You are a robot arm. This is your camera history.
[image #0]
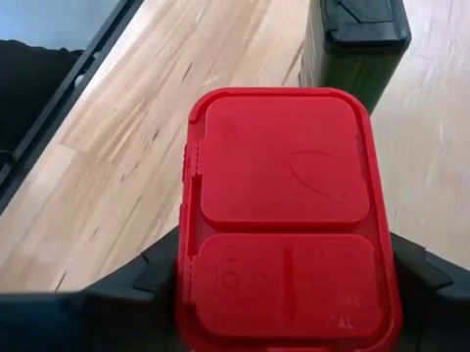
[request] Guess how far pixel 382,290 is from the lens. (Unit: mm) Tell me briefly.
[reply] 65 millimeters from the camera.
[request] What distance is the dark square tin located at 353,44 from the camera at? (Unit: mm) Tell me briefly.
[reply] I'd say 112 millimeters.
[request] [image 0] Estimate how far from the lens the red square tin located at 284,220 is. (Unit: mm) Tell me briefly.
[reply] I'd estimate 70 millimeters.
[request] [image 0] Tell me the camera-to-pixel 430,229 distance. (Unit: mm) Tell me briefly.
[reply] About 167 millimeters from the camera.
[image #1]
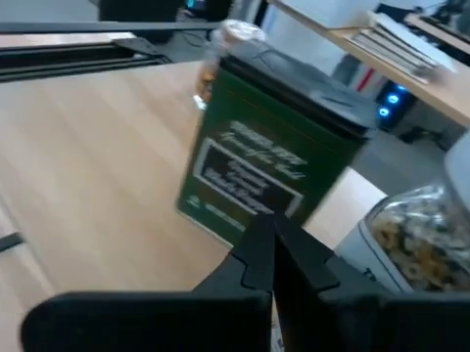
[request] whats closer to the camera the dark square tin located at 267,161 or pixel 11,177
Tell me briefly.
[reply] I'd say the dark square tin located at 267,161.
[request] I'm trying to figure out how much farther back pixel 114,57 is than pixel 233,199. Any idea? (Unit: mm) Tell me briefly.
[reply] It's 372 millimeters deeper.
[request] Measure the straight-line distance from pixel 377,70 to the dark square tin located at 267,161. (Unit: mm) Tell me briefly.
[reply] Straight line: 934 millimeters.
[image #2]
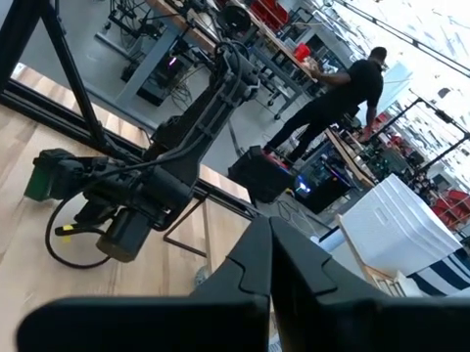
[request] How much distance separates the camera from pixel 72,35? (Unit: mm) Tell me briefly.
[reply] It's 2555 millimeters away.
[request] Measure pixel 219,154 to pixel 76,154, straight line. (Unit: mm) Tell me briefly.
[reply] Looks like 2260 millimeters.
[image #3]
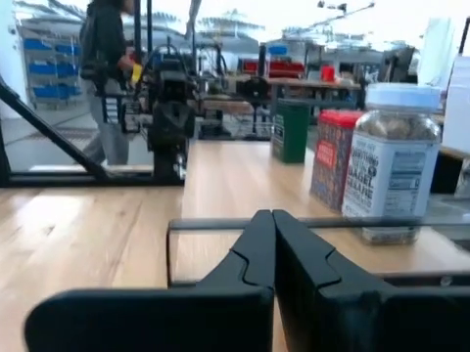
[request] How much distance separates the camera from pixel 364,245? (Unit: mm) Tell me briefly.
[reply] About 217 millimeters.
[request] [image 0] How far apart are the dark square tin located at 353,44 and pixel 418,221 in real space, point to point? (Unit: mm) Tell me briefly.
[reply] The distance is about 108 millimeters.
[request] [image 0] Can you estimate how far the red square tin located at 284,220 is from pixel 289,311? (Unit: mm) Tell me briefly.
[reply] Straight line: 19 millimeters.
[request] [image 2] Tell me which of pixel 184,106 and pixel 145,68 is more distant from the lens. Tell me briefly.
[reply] Pixel 184,106 is the farther one.
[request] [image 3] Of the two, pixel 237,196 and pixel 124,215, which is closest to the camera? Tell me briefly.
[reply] Going with pixel 237,196.
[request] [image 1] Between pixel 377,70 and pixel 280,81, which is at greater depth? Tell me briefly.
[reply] Pixel 377,70 is further.
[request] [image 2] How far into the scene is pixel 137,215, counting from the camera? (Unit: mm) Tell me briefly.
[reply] That's 469 millimeters.
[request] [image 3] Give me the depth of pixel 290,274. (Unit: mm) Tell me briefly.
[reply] The depth is 78 millimeters.
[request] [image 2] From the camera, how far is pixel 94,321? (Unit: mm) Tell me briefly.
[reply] 34 millimeters, roughly.
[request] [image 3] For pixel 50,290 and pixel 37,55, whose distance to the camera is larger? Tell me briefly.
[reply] That's pixel 37,55.
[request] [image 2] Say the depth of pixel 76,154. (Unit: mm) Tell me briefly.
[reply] Estimated at 686 millimeters.
